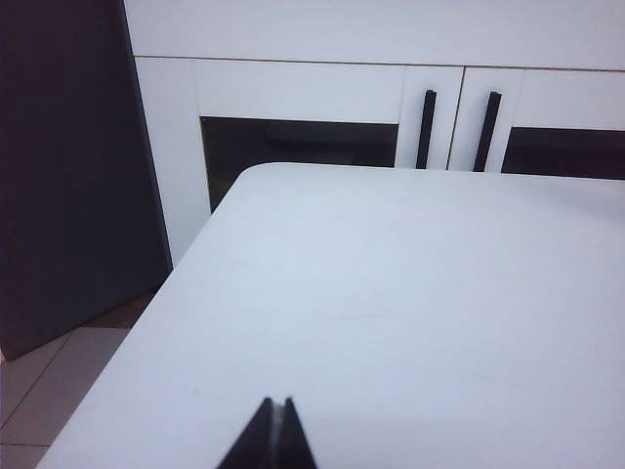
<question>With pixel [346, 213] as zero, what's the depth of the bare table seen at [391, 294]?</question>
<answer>roughly -11.5 cm</answer>
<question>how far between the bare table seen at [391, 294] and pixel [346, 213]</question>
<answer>roughly 13.5 cm</answer>
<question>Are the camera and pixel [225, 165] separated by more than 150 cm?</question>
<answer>no</answer>
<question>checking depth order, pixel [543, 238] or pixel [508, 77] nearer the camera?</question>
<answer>pixel [543, 238]</answer>
